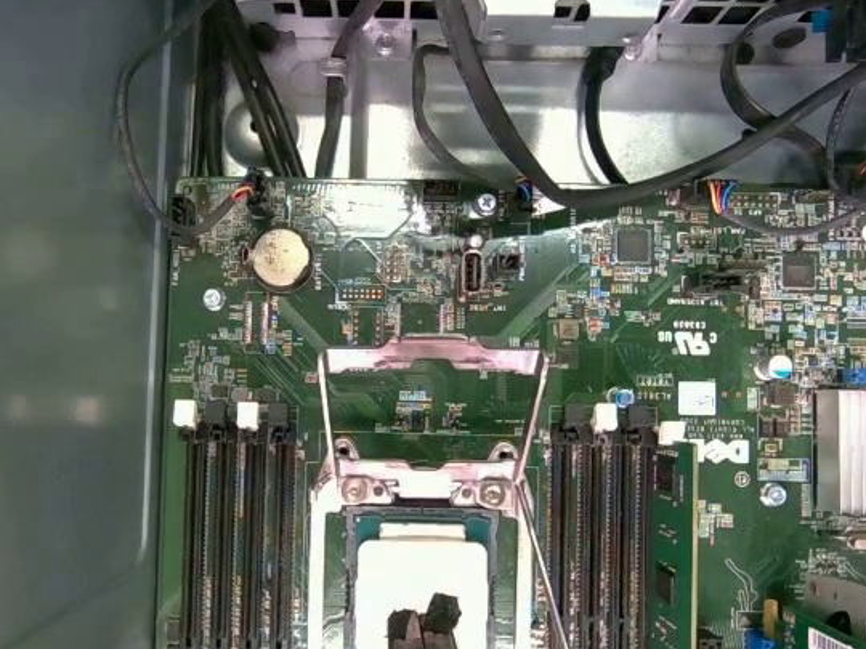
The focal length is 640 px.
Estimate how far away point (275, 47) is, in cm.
24.3
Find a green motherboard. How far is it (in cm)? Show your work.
Pixel: (632, 351)
Edge pixels: (164, 448), (849, 471)
Size in pixels = √((849 - 164)² + (471 - 448)²) = 685 px
Real size ≈ 22.9 cm
Depth = focal length × real size / size in pixels = 640 × 22.9 / 685 = 21.4 cm
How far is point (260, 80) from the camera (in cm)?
23.4
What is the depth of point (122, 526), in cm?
19.6
